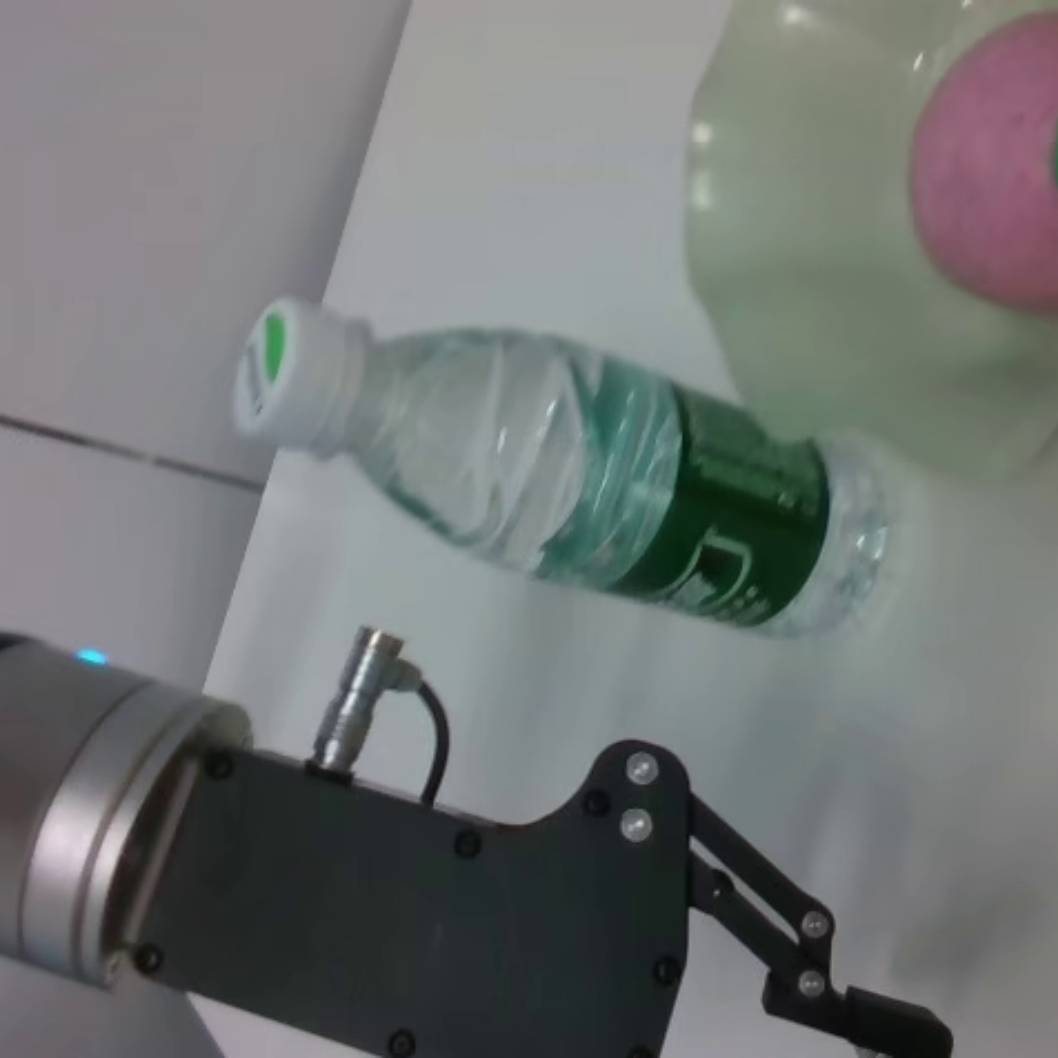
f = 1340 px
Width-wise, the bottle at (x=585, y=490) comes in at 5.7 cm.
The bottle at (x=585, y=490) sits 32.1 cm from the camera.
